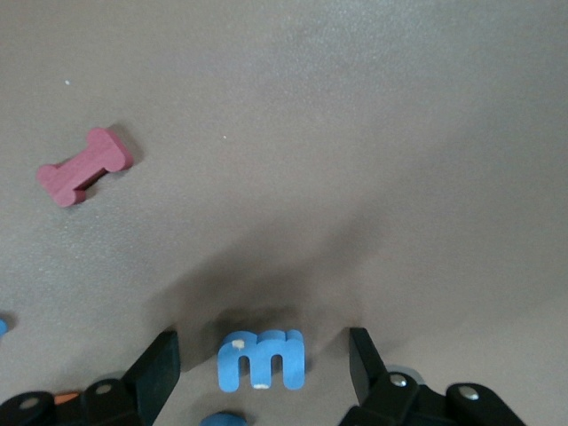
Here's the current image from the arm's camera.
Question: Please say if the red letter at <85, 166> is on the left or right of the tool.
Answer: left

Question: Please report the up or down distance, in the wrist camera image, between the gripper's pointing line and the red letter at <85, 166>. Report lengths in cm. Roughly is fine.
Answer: 8 up

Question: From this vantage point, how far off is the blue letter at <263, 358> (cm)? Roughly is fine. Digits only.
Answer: 14

